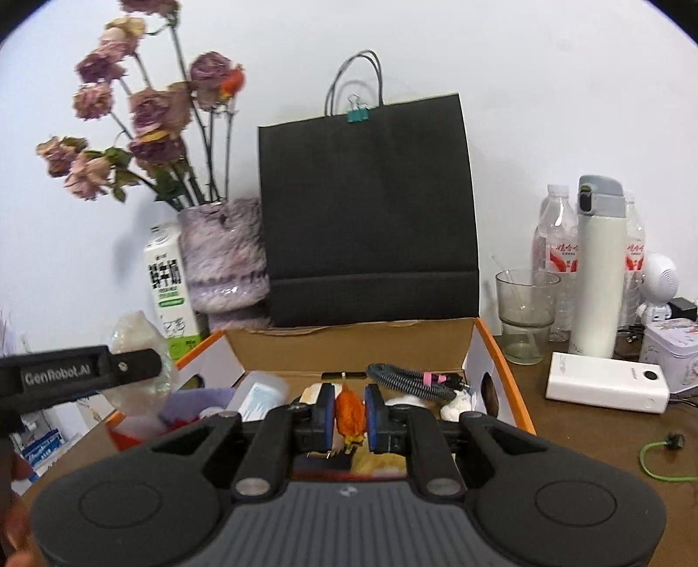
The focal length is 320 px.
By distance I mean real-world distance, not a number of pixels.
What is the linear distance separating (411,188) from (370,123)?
0.094 meters

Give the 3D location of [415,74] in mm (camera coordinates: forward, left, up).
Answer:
(373, -96, 351)

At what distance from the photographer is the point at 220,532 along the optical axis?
41 millimetres

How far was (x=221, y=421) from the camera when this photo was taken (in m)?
0.084

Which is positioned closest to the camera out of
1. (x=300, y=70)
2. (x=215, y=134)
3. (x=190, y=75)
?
(x=190, y=75)

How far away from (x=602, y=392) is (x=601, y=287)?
0.118 metres

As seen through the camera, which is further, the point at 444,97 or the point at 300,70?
the point at 300,70

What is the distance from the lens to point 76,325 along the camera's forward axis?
0.710 meters

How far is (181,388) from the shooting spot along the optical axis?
0.317 meters

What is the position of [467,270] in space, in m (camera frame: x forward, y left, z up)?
(0.341, -0.130, 0.048)

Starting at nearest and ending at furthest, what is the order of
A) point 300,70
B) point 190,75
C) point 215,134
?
point 190,75
point 300,70
point 215,134

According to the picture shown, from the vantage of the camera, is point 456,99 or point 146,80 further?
point 146,80

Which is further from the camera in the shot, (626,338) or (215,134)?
(215,134)

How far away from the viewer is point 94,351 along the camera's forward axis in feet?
0.356

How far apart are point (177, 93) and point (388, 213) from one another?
0.289 meters

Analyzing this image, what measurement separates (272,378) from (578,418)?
0.302 metres

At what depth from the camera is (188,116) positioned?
0.974ft

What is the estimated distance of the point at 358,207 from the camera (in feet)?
1.177

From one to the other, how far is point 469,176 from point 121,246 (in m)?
0.690

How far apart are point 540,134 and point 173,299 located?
61.8 cm

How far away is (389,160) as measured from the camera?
0.334 m

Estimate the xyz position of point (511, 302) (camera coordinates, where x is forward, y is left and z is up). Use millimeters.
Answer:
(357, -193, 15)

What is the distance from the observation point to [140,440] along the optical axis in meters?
0.198
